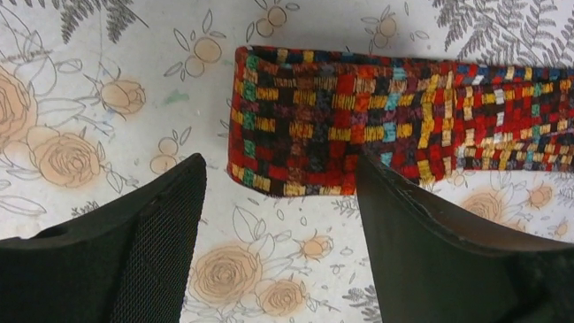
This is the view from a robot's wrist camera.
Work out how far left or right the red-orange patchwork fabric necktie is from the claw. right by 71 millimeters
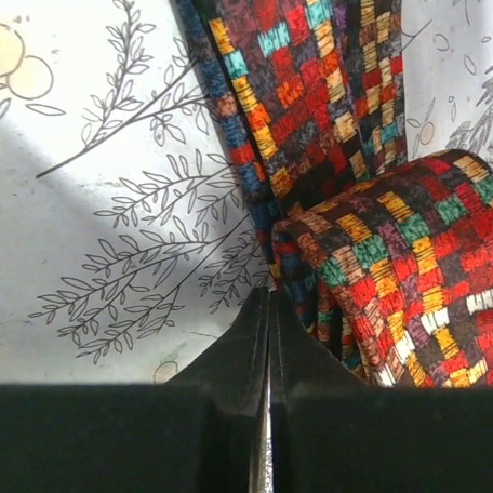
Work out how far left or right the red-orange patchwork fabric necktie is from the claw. right by 33 millimeters
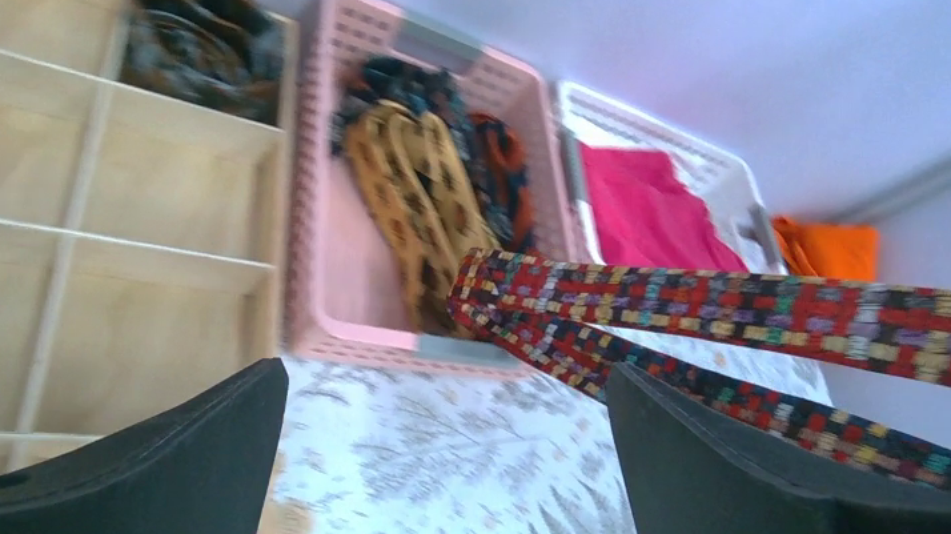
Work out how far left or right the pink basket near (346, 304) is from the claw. left by 80 millimeters
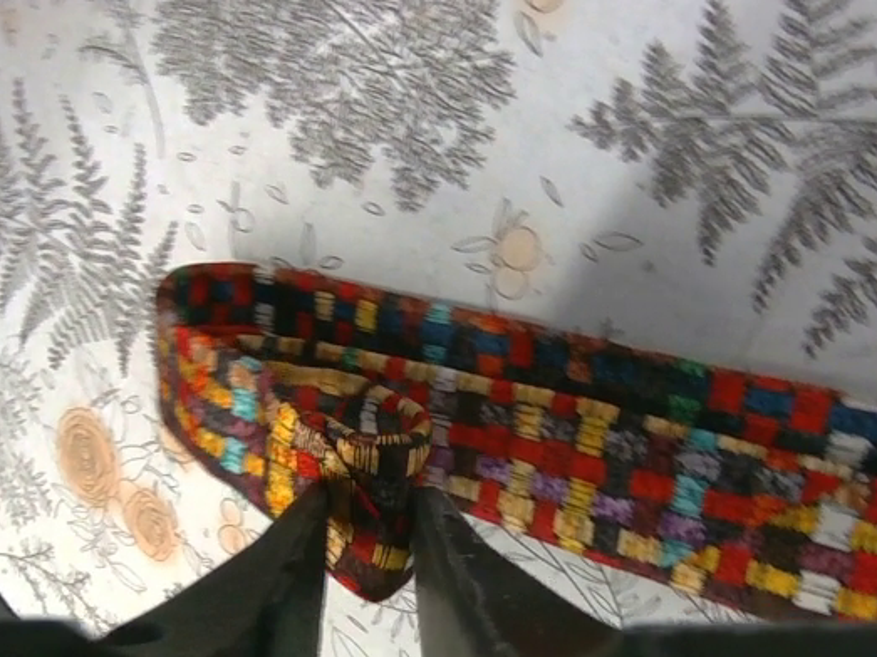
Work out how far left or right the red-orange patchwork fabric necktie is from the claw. right by 78 millimeters
